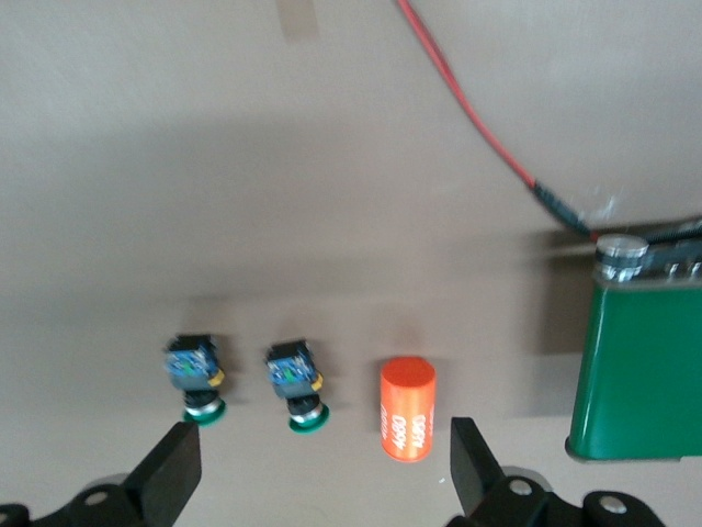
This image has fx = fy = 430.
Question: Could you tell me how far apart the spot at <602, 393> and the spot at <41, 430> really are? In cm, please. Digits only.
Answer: 51.8

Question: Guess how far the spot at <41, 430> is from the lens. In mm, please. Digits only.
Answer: 428

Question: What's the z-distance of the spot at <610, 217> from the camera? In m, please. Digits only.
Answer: 0.318

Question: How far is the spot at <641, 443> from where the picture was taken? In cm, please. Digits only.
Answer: 31.8

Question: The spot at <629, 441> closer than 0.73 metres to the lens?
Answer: Yes.

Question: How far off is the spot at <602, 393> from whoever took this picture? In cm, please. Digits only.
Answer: 30.3

